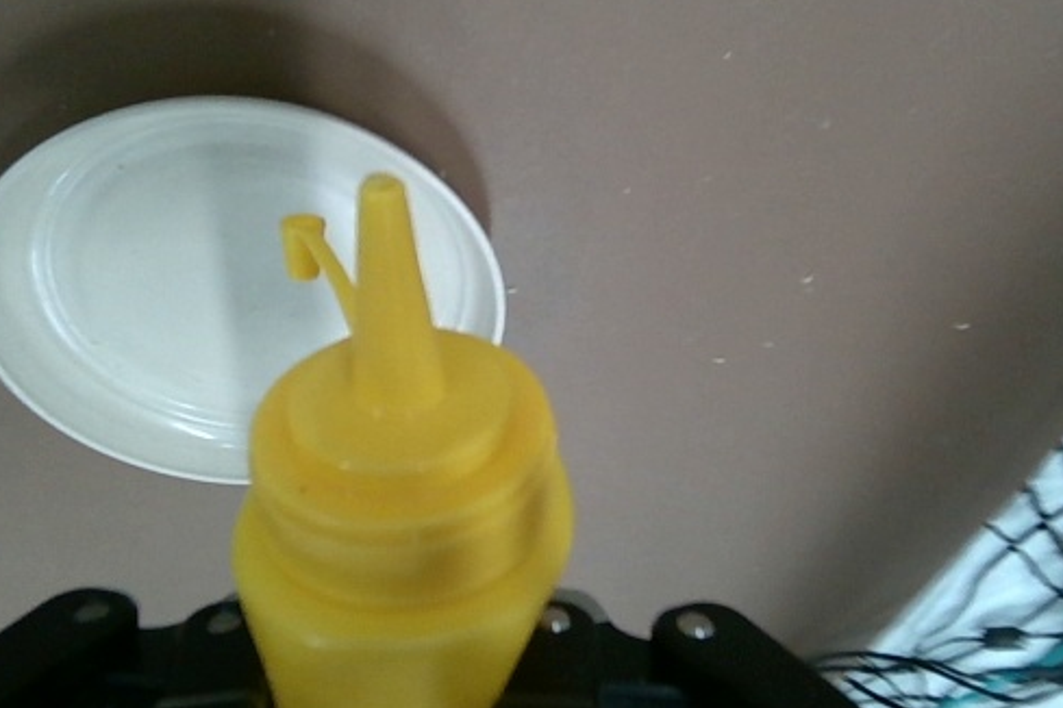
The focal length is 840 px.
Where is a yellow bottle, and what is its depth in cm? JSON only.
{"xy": [407, 524], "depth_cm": 10.0}
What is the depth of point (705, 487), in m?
0.47
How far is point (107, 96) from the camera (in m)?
0.28
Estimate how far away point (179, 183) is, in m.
0.30
